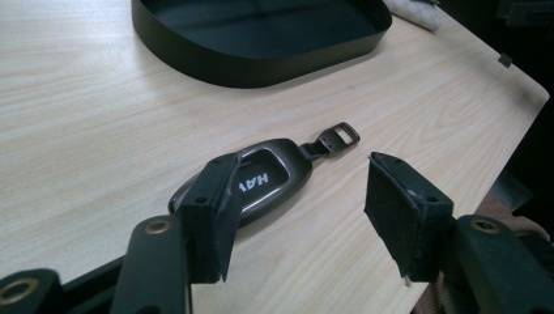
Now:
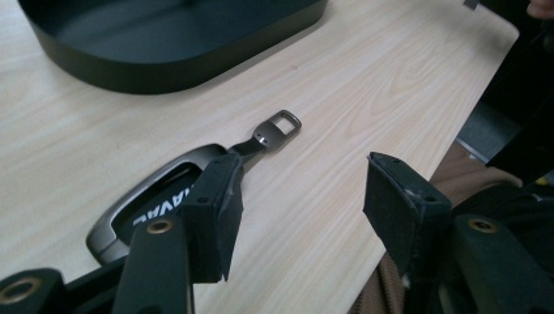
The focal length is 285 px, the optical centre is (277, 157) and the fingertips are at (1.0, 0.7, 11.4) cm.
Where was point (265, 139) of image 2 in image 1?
[330, 144]
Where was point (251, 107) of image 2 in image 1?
[315, 115]
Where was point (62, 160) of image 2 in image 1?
[144, 129]
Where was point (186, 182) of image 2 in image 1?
[256, 169]
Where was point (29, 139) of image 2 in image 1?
[117, 105]
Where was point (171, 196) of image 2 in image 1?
[245, 180]
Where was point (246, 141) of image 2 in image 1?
[312, 143]
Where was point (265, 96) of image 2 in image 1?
[327, 107]
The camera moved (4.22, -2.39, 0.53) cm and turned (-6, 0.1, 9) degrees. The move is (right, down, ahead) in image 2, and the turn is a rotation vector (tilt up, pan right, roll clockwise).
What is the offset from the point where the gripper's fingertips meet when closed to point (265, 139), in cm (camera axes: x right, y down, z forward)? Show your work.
Same point in image 1: (330, 144)
Lens distortion: small
Corrected for the turn = (330, 144) rotated by (6, -0.1, -9) degrees = (325, 106)
Disparity in x = 325 - 265 = 60 px
Pixels from centre = 325 - 277 = 48 px
Depth = (focal length * move right - pixels from centre * move ahead) / disparity = (285 * 4.22 - 48 * 0.53) / 60 = (1202.7 - 25.44) / 60 = 1177.26 / 60 = 19.6 cm
Right of the camera = (x - centre x) * depth / focal length = (265 - 277) * 19.6 / 285 = -0.8 cm
Down from the camera = (y - centre y) * depth / focal length = (139 - 157) * 19.6 / 285 = -1.2 cm
Offset = (right, down, depth) - fingertips = (-0.8, -1.2, 19.6) - (1.0, 0.7, 11.4) = (-1.8, -1.9, 8.2) cm
Would the fingertips close on that exact spot? no
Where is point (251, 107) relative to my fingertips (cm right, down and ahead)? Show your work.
Same point in image 1: (315, 115)
Lens distortion: small
Corrected for the turn = (315, 115) rotated by (6, -0.1, -9) degrees = (306, 78)
Disparity in x = 306 - 251 = 55 px
Pixels from centre = 306 - 277 = 29 px
Depth = (focal length * move right - pixels from centre * move ahead) / disparity = (285 * 4.22 - 29 * 0.53) / 55 = (1202.7 - 15.37) / 55 = 1187.33 / 55 = 21.6 cm
Right of the camera = (x - centre x) * depth / focal length = (251 - 277) * 21.6 / 285 = -2.0 cm
Down from the camera = (y - centre y) * depth / focal length = (107 - 157) * 21.6 / 285 = -3.8 cm
Offset = (right, down, depth) - fingertips = (-2.0, -3.8, 21.6) - (1.0, 0.7, 11.4) = (-3.0, -4.5, 10.2) cm
Would the fingertips close on that exact spot? no
